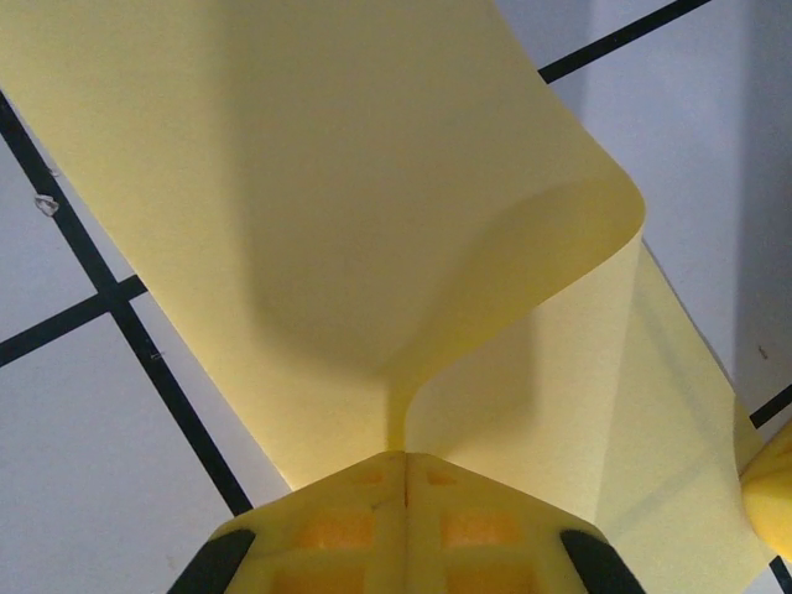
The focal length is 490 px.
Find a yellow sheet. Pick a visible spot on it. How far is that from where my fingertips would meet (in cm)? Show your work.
Where the fingertips would meet: at (401, 478), depth: about 9.4 cm
Yellow sheet: at (353, 194), depth: about 10.3 cm
Ahead = object depth - fingertip depth = 10.3 - 9.4 = 0.9 cm
Right of the fingertips: about -1.0 cm
Down from the fingertips: about -5.6 cm
Straight-line distance = sqrt(ahead^2 + right^2 + down^2) = sqrt(0.9^2 + (-1.0)^2 + (-5.6)^2) = 5.8 cm
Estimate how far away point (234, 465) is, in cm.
9.7
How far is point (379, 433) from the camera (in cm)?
10.2
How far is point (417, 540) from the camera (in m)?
0.062
